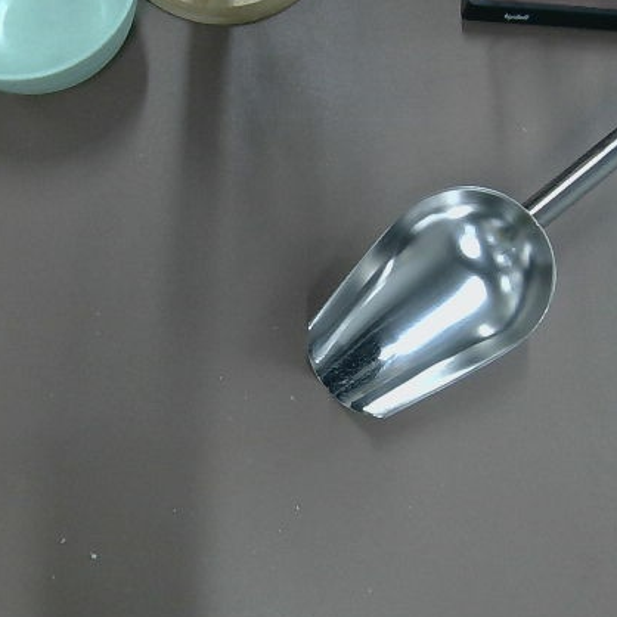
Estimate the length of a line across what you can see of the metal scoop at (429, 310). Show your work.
Real size ≈ 20.7 cm
Edge pixels: (339, 401), (597, 142)
Size in pixels = √((597 - 339)² + (401 - 142)²) = 366 px
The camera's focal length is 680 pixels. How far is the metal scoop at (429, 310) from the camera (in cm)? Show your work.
Depth = focal length · real size / size in pixels = 680 · 20.7 / 366 = 38.5 cm
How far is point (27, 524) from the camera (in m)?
0.387
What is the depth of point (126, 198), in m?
0.420
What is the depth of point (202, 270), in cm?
41.4
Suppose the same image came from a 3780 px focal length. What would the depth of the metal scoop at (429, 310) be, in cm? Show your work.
Depth = focal length · real size / size in pixels = 3780 · 20.7 / 366 = 213.8 cm
